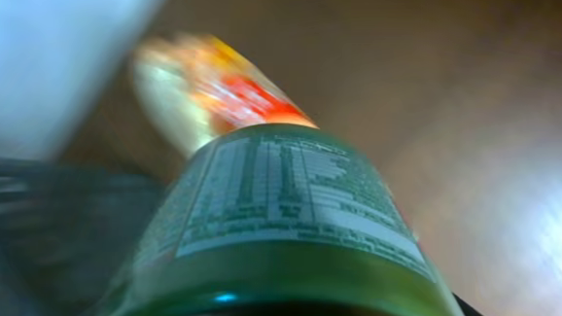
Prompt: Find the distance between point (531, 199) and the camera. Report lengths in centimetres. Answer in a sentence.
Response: The camera sees point (531, 199) at a depth of 35.0 centimetres.

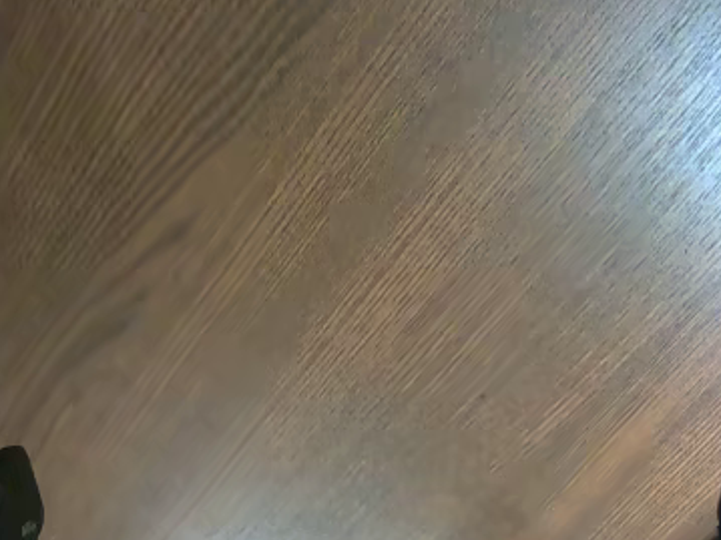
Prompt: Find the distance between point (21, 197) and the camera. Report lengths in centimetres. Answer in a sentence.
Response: The camera sees point (21, 197) at a depth of 25.6 centimetres.

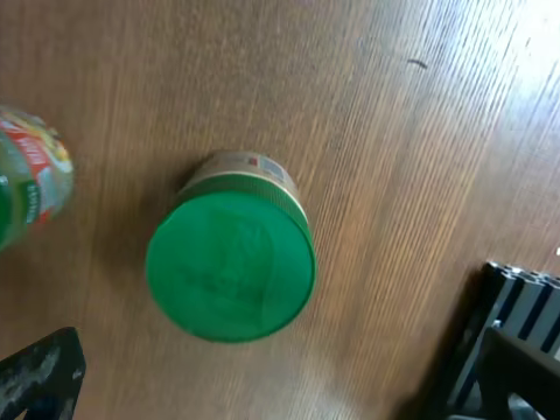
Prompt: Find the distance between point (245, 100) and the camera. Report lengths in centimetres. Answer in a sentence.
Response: The camera sees point (245, 100) at a depth of 20.5 centimetres.

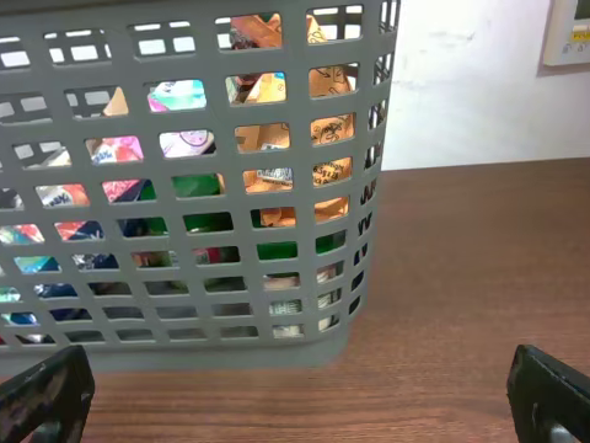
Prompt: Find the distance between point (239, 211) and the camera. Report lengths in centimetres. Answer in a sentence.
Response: The camera sees point (239, 211) at a depth of 21.1 centimetres.

